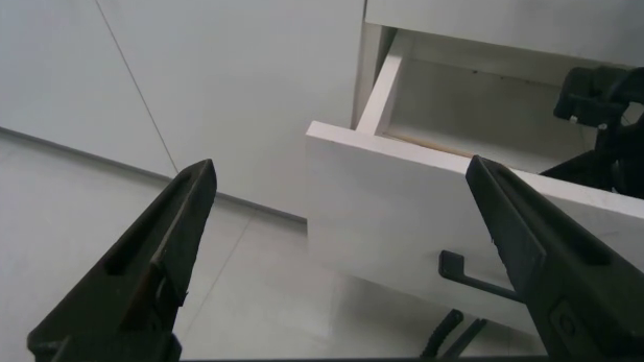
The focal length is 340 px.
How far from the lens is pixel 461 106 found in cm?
56.6

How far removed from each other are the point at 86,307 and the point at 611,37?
17.30 inches

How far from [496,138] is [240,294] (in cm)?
55.8

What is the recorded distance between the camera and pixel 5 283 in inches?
28.27

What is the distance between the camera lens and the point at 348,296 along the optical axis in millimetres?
698

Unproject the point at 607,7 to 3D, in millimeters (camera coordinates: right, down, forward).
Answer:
(257, -156, 306)

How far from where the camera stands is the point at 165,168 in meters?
0.756

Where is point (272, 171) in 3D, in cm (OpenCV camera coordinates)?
(-9.3, -1.8, 63.7)

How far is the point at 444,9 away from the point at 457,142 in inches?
8.57

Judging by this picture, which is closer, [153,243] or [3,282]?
[153,243]

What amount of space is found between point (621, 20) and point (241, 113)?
0.471 m

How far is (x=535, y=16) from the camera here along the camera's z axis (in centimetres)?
32.7

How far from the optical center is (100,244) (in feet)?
2.546

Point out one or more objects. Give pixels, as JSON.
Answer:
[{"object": "floor", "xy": [111, 233]}]

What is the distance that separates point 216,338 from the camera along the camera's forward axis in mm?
646

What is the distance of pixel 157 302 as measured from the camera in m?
0.077

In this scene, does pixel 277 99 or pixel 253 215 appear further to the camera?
pixel 253 215

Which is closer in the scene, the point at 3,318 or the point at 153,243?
the point at 153,243
